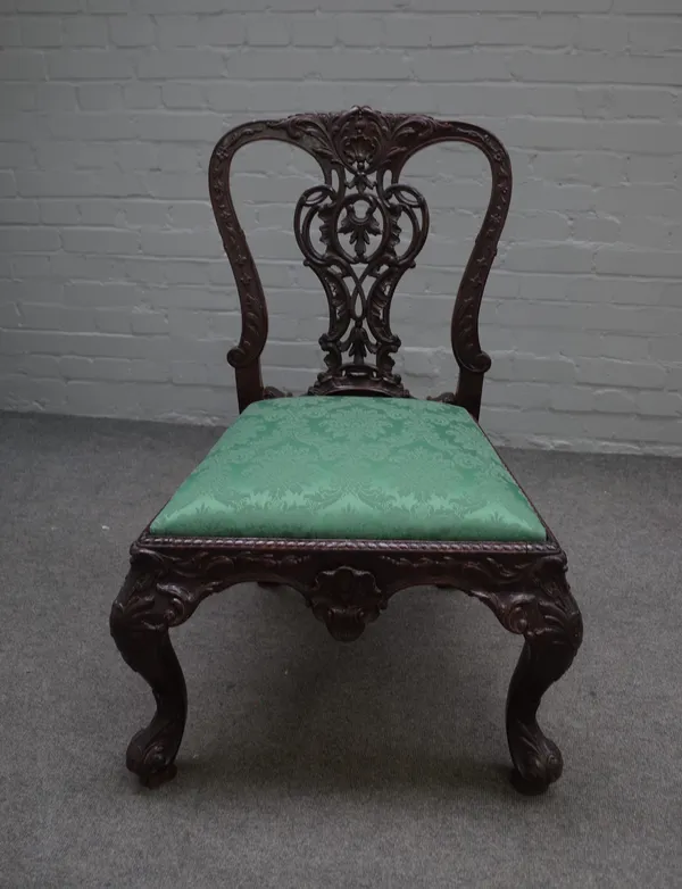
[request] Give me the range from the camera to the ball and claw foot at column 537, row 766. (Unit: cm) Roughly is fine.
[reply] Approximately 173 centimeters.
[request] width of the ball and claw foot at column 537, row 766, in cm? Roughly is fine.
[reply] Approximately 7 centimeters.
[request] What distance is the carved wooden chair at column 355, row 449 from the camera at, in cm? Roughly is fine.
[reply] Approximately 179 centimeters.
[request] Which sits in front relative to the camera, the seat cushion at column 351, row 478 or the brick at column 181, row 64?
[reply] The seat cushion.
